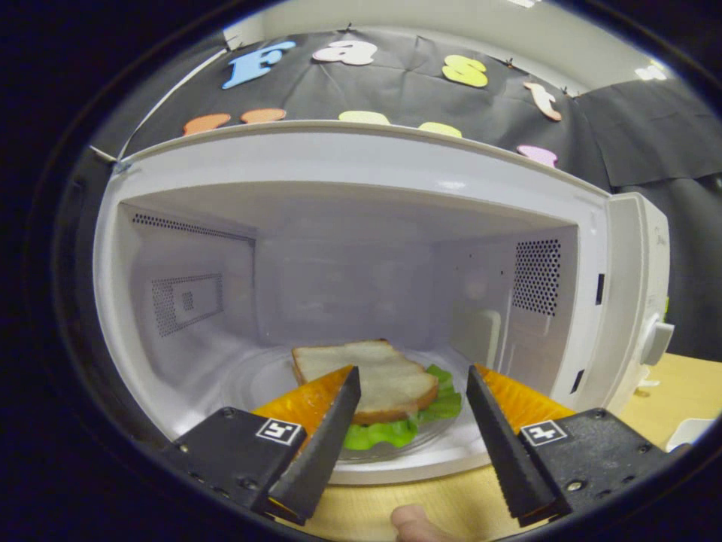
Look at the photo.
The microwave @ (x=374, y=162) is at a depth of 3.6in.
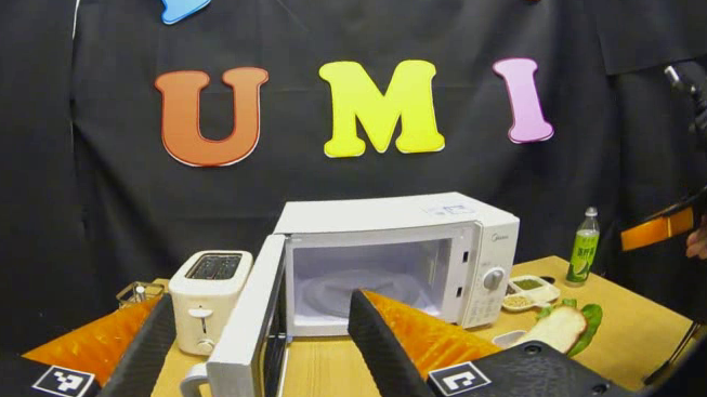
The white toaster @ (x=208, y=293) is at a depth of 18.2in.
